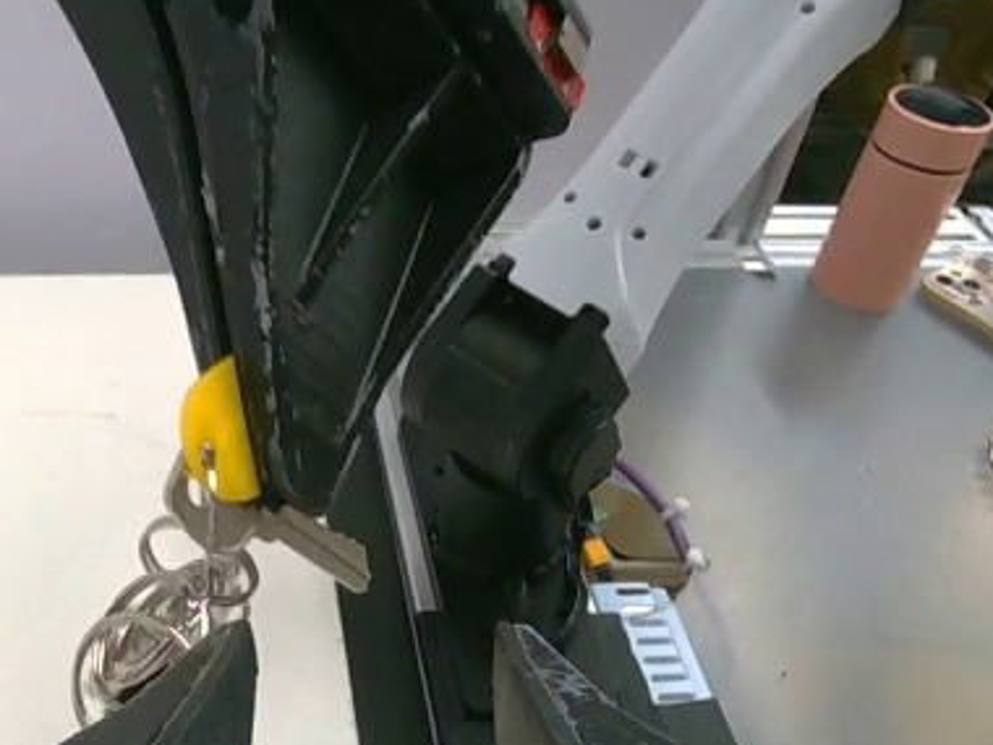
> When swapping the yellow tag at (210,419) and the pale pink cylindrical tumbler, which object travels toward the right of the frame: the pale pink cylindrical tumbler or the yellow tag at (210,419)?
the yellow tag
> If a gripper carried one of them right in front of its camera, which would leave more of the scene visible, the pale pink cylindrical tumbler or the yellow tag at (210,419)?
the yellow tag
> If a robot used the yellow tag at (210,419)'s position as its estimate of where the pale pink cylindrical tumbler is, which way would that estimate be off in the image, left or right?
left
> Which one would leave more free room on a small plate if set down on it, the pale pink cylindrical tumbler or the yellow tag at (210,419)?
the yellow tag
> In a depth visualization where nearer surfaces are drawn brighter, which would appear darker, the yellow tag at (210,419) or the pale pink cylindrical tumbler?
the pale pink cylindrical tumbler
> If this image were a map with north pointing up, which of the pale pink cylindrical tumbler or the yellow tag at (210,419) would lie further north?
the pale pink cylindrical tumbler
